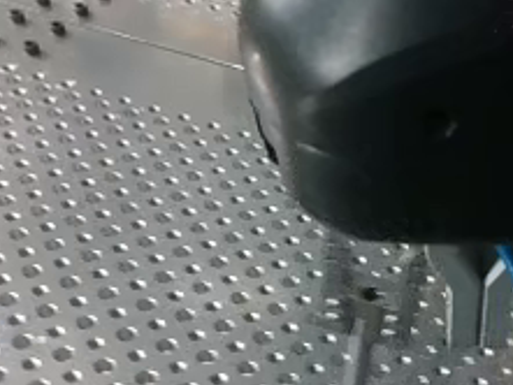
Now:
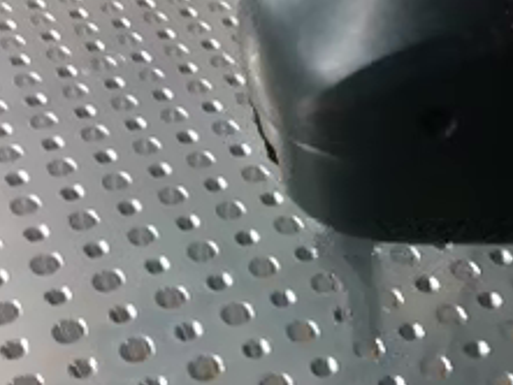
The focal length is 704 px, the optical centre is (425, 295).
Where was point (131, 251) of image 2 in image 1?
out of view
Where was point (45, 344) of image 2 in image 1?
out of view
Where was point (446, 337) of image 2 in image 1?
out of view
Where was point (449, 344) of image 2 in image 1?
out of view
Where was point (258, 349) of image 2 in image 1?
out of view
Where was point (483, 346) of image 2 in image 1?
out of view
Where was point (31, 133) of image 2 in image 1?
out of view
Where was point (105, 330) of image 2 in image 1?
out of view
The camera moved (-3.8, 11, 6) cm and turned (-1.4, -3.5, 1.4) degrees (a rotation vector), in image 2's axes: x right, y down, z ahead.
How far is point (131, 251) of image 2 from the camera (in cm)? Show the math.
Same point in image 1: out of view, so can't triangulate
Depth by eye ≈ 21.8 cm
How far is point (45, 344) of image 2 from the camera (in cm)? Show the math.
Same point in image 1: out of view, so can't triangulate
Depth by eye ≈ 19.4 cm
